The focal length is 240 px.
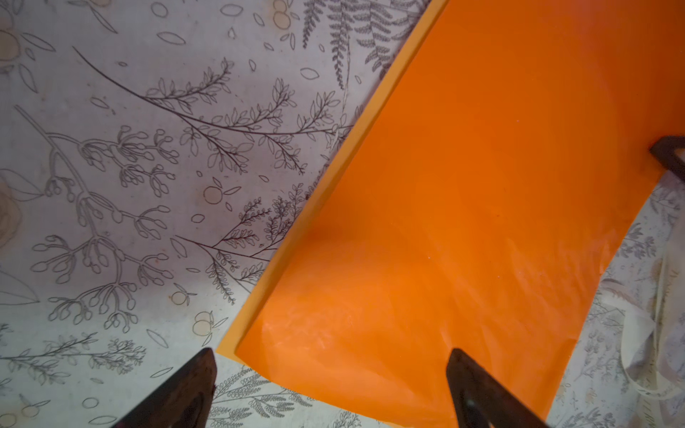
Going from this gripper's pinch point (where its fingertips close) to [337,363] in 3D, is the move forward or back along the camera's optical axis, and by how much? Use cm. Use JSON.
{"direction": "forward", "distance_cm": 6.5}

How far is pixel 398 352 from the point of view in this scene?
0.557 ft

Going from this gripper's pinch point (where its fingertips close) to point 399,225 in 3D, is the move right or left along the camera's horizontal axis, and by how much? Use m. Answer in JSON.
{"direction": "right", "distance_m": 0.045}

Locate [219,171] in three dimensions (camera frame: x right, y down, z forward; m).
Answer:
(-0.060, -0.026, 0.126)

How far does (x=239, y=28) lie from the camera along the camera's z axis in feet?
0.395

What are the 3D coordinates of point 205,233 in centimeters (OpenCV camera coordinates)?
(-6.8, 0.5, 12.8)

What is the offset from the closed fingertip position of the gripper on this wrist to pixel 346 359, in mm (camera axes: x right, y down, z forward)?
(10, 34, 66)

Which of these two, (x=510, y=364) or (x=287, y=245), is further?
(x=510, y=364)

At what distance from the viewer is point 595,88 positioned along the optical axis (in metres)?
0.195

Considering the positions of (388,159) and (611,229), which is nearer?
(388,159)

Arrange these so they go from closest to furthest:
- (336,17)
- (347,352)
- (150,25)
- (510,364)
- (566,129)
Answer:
1. (150,25)
2. (336,17)
3. (347,352)
4. (566,129)
5. (510,364)

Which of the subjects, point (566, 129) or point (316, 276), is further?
point (566, 129)

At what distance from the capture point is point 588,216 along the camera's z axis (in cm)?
21.5

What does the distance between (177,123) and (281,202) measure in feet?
0.201

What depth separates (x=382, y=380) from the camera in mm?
170

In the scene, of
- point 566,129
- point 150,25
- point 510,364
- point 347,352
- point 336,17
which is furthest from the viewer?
point 510,364

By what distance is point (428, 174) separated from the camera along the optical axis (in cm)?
15.9

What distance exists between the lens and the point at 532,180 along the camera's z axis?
18.6 cm

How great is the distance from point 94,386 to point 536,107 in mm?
321

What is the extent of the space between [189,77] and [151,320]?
0.117 m

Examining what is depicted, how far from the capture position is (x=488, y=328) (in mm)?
196

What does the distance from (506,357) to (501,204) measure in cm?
12.8

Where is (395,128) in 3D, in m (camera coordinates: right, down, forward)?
(0.040, -0.056, 0.151)

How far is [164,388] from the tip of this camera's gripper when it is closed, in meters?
0.055

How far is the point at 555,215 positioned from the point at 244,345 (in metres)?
0.257

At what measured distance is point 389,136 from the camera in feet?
0.494

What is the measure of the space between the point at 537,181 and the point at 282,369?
0.750ft
